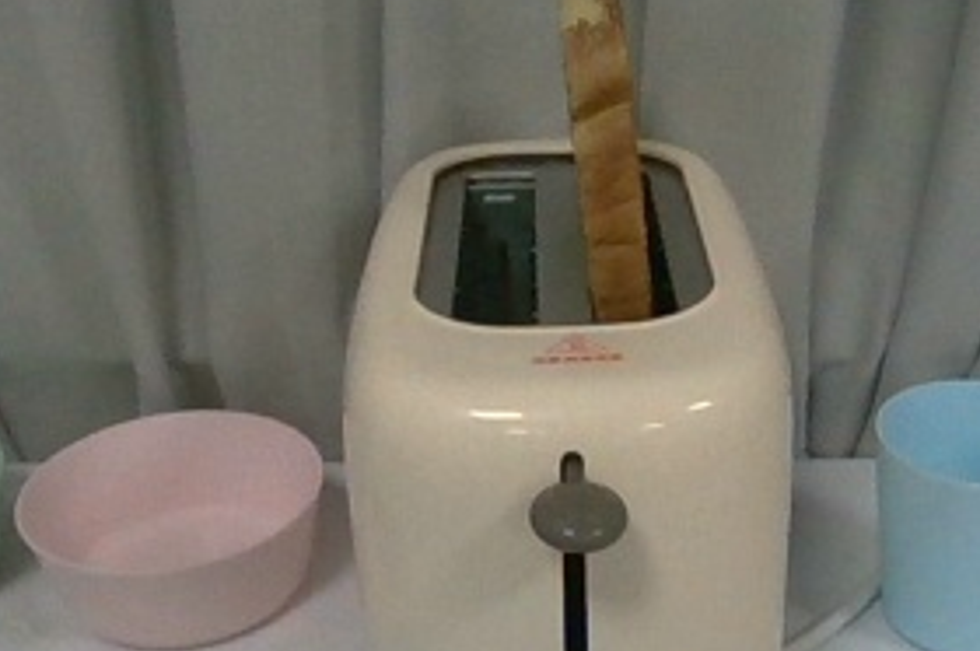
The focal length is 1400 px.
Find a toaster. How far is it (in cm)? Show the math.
Position in the image: (572, 481)
Endpoints: (351, 490), (789, 490)
Size in the image = 789 − 351 = 438 px
Physical size ≈ 12.2 cm
Depth = focal length × physical size ÷ size in the image = 1400 × 12.2 ÷ 438 = 39.0 cm
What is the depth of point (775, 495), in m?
0.391
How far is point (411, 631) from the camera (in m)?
0.398
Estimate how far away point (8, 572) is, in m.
0.575
